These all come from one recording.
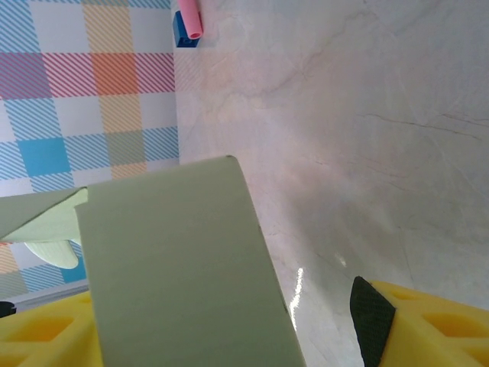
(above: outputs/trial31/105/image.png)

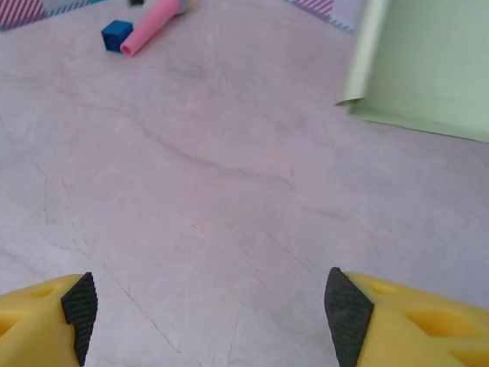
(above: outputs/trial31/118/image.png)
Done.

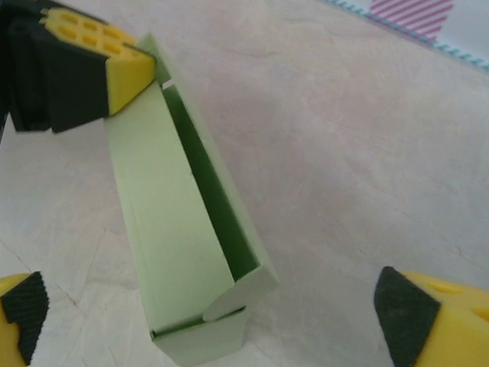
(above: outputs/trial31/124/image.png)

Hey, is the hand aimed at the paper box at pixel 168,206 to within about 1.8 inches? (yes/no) yes
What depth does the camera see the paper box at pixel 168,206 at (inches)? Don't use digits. six inches
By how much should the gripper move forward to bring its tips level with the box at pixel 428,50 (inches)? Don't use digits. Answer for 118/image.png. three inches
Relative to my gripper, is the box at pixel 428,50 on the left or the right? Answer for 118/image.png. right
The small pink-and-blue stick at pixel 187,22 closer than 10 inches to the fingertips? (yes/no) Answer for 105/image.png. no
